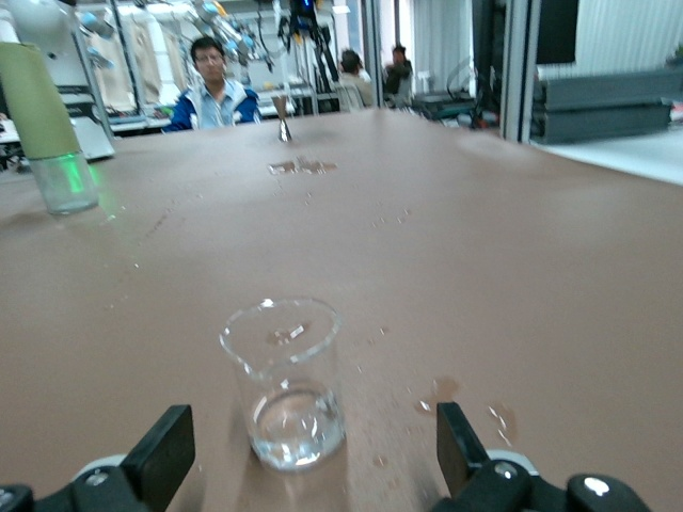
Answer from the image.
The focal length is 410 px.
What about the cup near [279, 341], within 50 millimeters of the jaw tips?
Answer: nope
